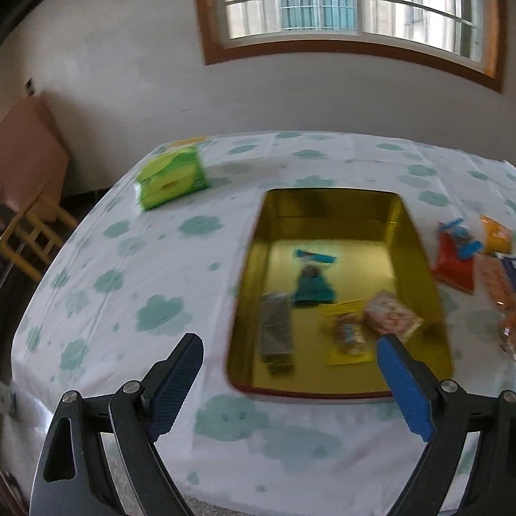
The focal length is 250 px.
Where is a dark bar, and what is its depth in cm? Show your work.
Location: (277, 332)
Edge pixels: (257, 333), (291, 333)
Apparent span = 291 - 257 = 34 px
Actual span ≈ 2.7 cm
Distance = focal length * actual span / apparent span = 250 * 2.7 / 34 = 19.9 cm
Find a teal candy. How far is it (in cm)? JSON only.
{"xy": [314, 288], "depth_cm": 24.5}
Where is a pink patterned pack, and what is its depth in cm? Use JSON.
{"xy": [391, 320], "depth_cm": 20.3}
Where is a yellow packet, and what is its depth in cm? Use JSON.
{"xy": [347, 337], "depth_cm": 20.5}
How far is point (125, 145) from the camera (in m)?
1.253
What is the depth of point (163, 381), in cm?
7.1
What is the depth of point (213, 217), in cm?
35.3
